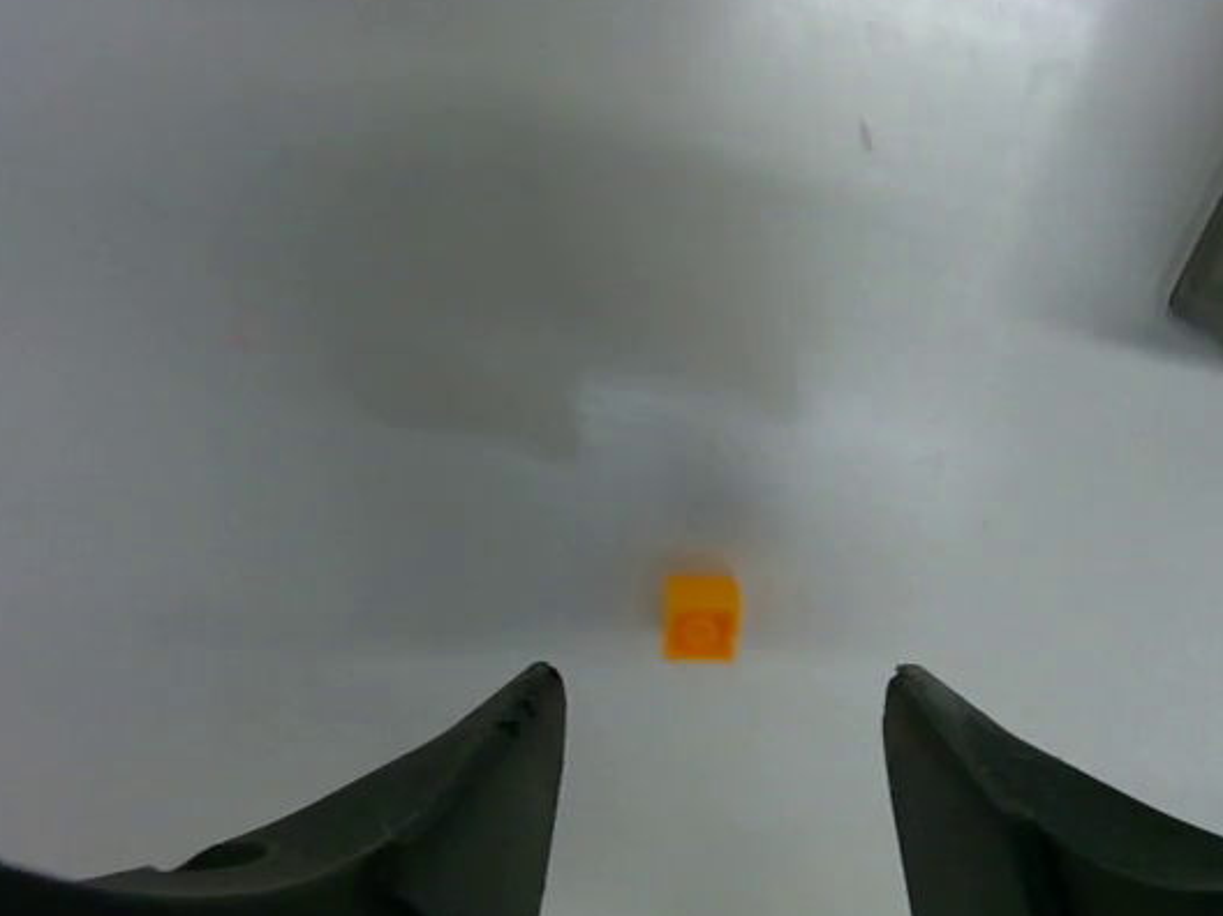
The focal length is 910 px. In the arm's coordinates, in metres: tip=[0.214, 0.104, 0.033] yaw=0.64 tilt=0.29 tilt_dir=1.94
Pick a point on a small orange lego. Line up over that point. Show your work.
Small orange lego: pixel (701, 614)
Spot straight below the gripper: (703, 526)
Error right in the picture ≈ -0.001 m
Error up in the picture ≈ -0.017 m
Picture right, in the arm's axes = (cos(yaw), sin(yaw)) = (cos(0.64), sin(0.64)) = (0.802, 0.597)
Picture up, in the arm's axes = (-sin(yaw), cos(yaw)) = (-0.597, 0.802)
Move = error right × picture right + error up × picture up = -0.001 × (0.802, 0.597) + (-0.017) × (-0.597, 0.802) = (0.009, -0.014) m
Goal = tip + move = (0.214, 0.104) + (0.009, -0.014) = (0.223, 0.090) m
Length of the move = √(0.009² + (-0.014)²) = 0.017 m
Lined up to begin with (within 0.02 m)? 0.017 < 0.02, so yes
